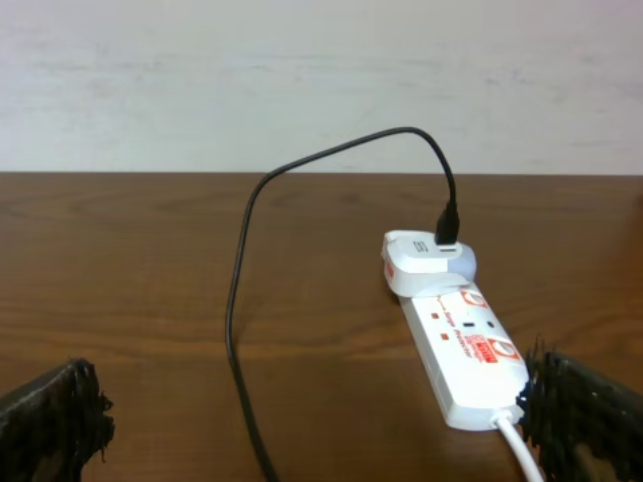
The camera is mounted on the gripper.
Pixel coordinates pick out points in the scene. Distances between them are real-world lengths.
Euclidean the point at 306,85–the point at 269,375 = 39 centimeters.
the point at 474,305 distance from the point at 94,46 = 52 centimeters.
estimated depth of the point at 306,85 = 56 centimeters.
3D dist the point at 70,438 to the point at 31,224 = 48 centimeters.
